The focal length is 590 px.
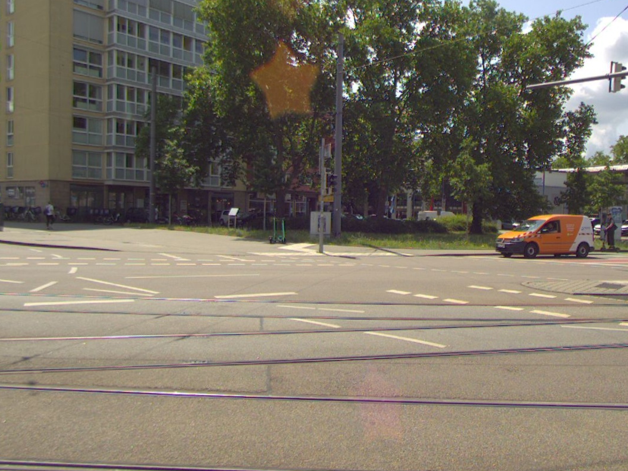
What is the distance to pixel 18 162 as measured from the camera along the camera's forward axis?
2007 inches

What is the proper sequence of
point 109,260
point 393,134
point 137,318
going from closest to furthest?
1. point 137,318
2. point 109,260
3. point 393,134

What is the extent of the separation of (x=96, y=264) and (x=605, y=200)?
95.5 ft

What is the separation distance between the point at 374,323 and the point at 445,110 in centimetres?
4313

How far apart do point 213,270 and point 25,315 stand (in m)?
6.36

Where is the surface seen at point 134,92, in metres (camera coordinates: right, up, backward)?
(-15.43, 11.86, -51.69)

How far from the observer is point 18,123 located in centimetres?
5080

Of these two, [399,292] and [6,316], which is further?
[399,292]

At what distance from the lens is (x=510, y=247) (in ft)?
76.9

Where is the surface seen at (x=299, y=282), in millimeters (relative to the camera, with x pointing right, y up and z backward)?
(-286, -942, -12141)

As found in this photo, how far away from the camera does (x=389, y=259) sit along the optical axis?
1999 cm

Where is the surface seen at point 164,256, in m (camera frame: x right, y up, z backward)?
(-5.03, -0.66, -20.21)

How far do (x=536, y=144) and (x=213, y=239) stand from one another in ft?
90.9

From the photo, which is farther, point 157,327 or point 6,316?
point 6,316

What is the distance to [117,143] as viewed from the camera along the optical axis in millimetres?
50393

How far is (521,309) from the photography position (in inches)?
360

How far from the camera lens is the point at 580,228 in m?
24.4

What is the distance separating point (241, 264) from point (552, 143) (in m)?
33.5

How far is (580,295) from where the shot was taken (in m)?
10.6

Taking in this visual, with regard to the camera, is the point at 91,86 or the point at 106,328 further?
the point at 91,86

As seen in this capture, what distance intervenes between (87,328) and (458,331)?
184 inches

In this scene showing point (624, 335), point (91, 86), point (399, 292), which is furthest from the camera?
point (91, 86)

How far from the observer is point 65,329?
7497mm
